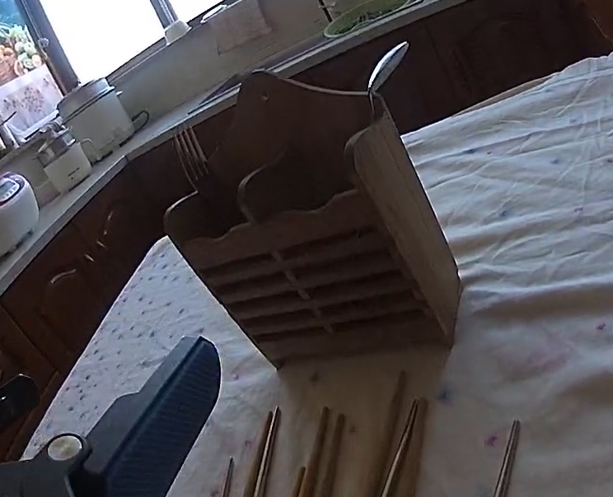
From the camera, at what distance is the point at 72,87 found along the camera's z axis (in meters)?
2.31

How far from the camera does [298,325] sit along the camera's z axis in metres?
0.33

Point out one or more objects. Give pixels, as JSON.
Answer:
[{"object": "spoon", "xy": [386, 67]}, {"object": "fork", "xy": [190, 149]}]

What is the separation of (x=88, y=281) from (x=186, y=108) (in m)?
0.75

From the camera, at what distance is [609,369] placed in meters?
0.21

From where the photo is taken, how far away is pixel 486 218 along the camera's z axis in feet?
1.24

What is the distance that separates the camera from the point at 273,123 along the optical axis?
31.6 cm

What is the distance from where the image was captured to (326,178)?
0.31 meters

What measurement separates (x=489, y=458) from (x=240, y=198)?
7.41 inches

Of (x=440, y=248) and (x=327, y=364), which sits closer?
(x=440, y=248)

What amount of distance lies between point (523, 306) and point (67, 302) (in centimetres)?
127.5

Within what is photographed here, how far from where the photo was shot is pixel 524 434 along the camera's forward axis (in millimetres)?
218

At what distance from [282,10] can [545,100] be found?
4.968ft

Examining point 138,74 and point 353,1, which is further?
point 138,74

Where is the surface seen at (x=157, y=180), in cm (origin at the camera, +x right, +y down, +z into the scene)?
(-50.7, -21.5, 165.4)

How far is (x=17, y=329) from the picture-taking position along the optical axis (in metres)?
1.11

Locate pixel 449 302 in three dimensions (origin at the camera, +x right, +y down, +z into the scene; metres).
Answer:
(0.087, 0.034, 0.304)

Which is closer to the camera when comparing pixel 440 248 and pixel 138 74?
pixel 440 248
